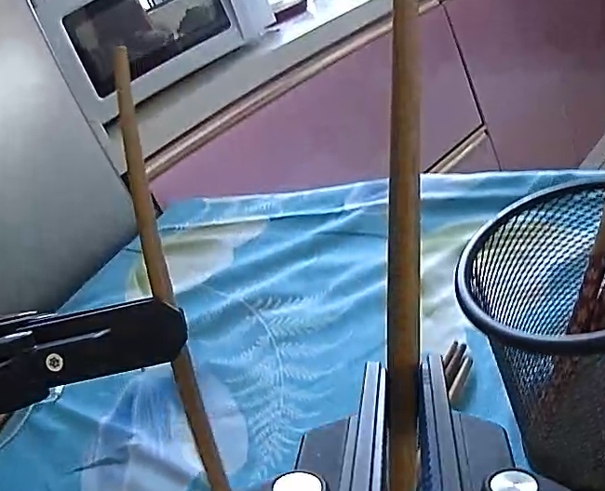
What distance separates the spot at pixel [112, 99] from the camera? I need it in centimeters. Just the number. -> 96.0
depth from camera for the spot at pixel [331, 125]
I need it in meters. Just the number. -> 0.982
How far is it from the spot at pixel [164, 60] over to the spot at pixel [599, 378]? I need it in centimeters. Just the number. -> 97.9
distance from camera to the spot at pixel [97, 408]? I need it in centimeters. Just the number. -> 40.4
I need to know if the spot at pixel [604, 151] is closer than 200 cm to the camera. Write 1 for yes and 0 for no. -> 1
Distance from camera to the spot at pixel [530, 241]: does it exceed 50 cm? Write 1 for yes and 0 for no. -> 0
